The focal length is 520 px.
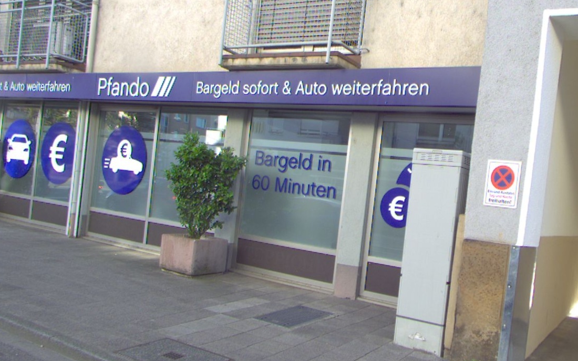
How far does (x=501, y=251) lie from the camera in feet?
14.1

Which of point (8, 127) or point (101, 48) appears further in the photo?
point (8, 127)

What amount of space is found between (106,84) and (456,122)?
19.7 ft

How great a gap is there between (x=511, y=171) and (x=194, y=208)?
15.2ft

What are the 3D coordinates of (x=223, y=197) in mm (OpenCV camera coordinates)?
(-898, 244, 7459)

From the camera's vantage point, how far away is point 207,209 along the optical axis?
7.57 m

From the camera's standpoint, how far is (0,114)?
12.4 m

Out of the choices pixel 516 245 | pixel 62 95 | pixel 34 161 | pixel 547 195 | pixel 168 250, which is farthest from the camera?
pixel 34 161

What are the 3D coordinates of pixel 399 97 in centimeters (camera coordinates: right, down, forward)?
(131, -94, 608)

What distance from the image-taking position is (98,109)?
10.4 metres

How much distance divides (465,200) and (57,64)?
8.11m

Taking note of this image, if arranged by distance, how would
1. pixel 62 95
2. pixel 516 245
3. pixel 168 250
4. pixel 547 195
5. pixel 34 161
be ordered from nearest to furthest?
1. pixel 516 245
2. pixel 547 195
3. pixel 168 250
4. pixel 62 95
5. pixel 34 161

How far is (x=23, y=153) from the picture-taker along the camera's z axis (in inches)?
466

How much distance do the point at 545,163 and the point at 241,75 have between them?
4508 millimetres

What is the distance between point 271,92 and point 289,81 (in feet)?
1.01

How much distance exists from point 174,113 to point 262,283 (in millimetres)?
4336

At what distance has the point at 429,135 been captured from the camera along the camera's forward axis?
867 centimetres

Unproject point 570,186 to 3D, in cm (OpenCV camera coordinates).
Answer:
(367, 6, 633)

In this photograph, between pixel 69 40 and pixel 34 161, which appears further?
pixel 34 161

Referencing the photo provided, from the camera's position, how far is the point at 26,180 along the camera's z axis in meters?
12.8

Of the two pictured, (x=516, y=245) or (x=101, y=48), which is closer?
(x=516, y=245)

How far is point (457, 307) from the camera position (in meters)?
4.53

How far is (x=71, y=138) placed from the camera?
10873 mm
